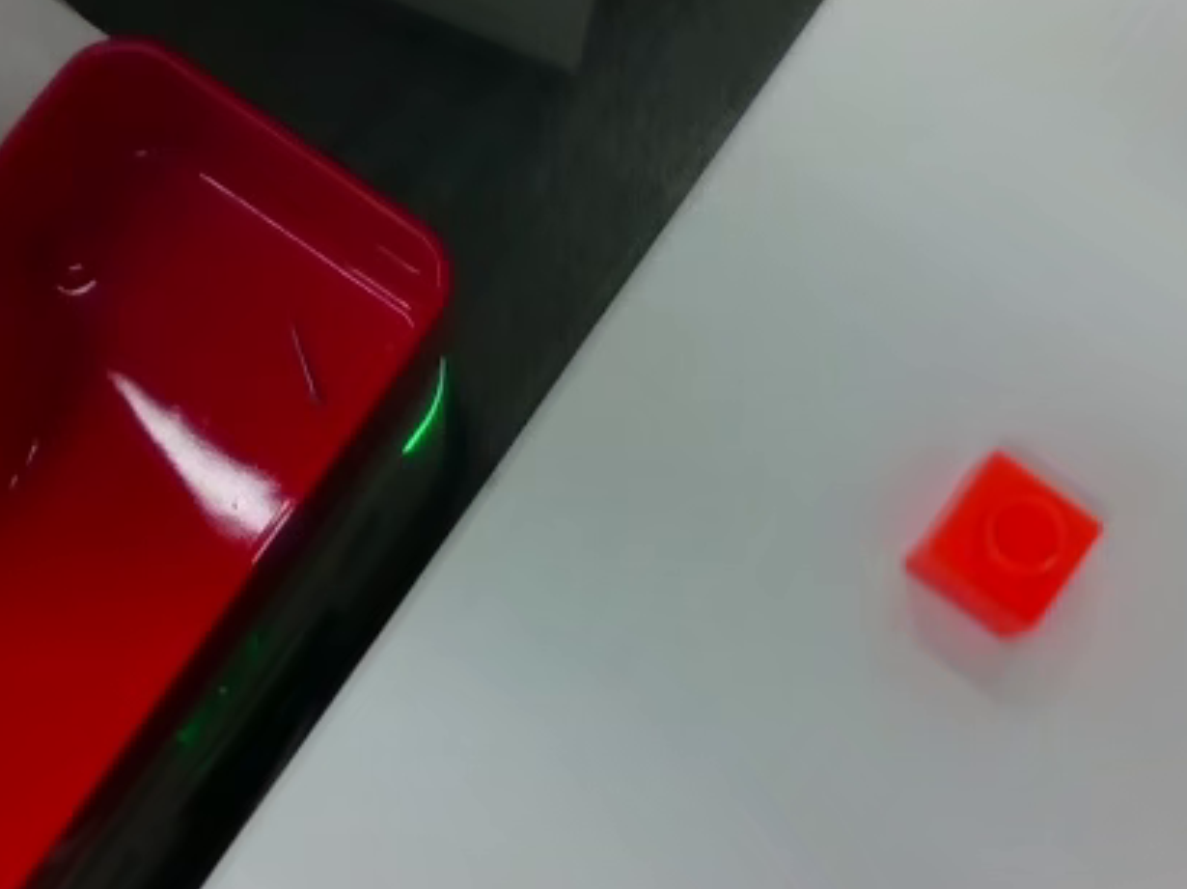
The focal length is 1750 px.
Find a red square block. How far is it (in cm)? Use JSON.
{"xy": [1003, 542], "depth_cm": 20.1}
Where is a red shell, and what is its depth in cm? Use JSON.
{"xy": [44, 664], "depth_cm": 71.8}
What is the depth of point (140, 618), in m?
0.723
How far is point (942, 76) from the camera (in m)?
0.217
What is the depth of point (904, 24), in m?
0.218
